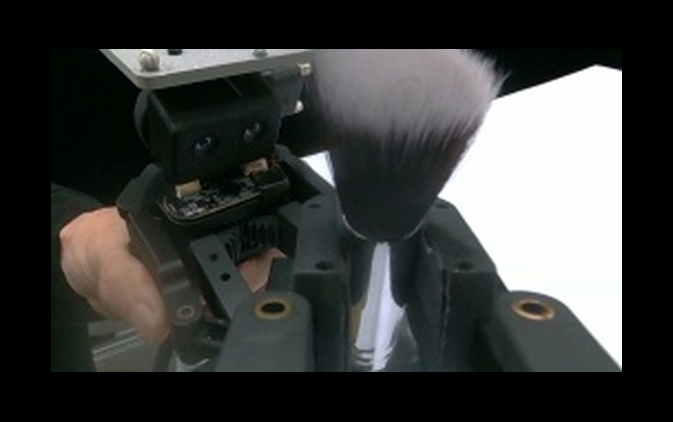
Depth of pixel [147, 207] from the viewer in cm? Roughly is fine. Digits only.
18
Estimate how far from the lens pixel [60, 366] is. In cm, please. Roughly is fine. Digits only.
41
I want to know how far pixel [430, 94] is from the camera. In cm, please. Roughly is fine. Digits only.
7
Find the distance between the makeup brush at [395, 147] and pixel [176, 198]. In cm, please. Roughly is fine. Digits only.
13
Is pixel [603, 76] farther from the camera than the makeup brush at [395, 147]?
yes
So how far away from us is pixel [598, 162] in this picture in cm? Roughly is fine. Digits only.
40
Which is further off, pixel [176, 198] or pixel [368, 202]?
pixel [176, 198]
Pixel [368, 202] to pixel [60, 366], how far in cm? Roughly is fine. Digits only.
43
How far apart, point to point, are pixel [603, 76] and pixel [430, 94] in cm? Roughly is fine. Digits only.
57
